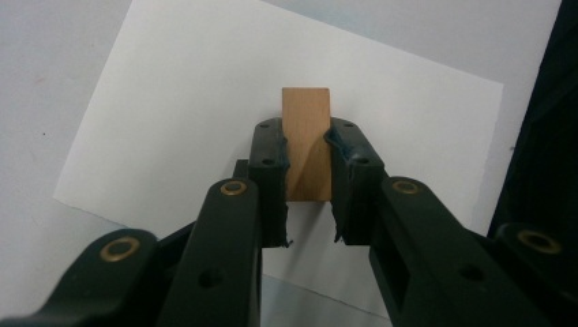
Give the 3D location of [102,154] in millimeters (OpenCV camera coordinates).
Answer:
(-70, -3, 110)

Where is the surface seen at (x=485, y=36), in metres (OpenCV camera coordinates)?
(0.079, -0.051, 0.117)

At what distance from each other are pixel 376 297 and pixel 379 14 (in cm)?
10.9

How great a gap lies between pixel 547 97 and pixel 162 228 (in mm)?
157

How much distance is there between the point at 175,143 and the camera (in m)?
0.111

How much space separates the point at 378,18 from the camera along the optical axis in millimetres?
117

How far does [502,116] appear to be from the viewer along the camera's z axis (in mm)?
114

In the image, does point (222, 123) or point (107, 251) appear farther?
point (222, 123)

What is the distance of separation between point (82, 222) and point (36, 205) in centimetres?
1.9

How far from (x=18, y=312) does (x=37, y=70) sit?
90 mm

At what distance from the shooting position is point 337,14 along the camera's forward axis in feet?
0.382

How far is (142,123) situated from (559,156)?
16.2cm

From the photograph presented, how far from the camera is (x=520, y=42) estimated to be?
0.117 metres

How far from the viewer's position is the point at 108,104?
11.2 cm

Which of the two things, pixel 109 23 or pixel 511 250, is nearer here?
pixel 511 250

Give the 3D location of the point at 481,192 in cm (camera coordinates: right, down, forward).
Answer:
(7.4, 1.1, 11.2)

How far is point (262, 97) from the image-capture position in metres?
0.113

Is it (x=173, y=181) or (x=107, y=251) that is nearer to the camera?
(x=107, y=251)

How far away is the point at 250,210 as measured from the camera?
0.226 feet

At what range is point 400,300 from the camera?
0.226 feet

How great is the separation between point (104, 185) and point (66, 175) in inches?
0.59
